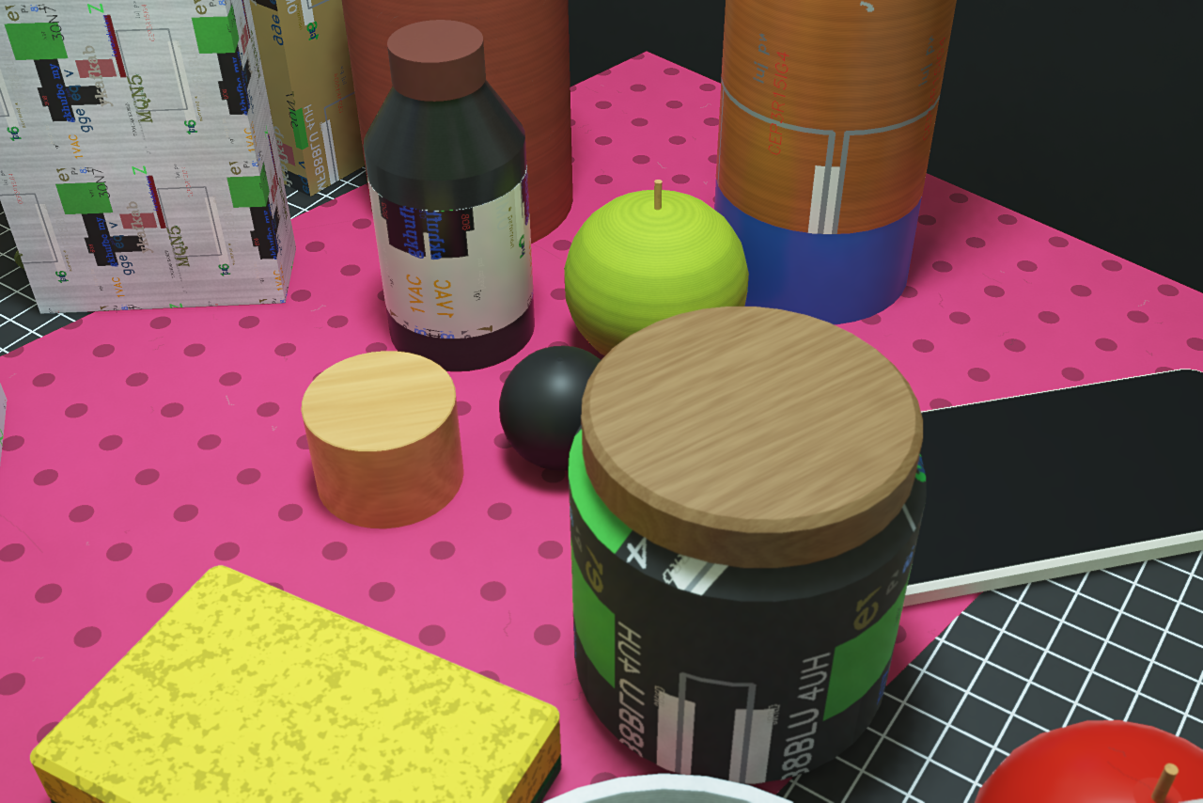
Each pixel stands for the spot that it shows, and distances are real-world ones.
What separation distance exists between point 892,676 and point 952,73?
1.574ft

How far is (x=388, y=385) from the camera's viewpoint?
1.349 ft

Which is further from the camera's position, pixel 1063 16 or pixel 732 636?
pixel 1063 16

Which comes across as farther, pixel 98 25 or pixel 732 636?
pixel 98 25

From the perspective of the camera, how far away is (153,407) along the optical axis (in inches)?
17.92

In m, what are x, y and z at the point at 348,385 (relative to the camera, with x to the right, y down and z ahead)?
(-0.079, -0.005, 0.411)

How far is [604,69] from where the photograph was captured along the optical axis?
89.5cm

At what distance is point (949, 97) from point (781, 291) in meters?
0.338

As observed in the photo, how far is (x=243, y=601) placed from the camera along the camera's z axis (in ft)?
1.170

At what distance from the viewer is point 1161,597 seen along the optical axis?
1.272 feet

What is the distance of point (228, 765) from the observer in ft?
1.042

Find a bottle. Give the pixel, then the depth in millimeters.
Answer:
(450,203), 423 millimeters

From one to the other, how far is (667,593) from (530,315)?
20.1cm

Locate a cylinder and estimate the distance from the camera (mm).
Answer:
(383, 438), 393 mm

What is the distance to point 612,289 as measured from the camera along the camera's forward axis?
432mm

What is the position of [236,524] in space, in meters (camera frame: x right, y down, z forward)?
(-0.114, 0.038, 0.413)

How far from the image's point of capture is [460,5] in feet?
1.492

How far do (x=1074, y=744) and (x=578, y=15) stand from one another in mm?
693

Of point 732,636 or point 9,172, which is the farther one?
point 9,172
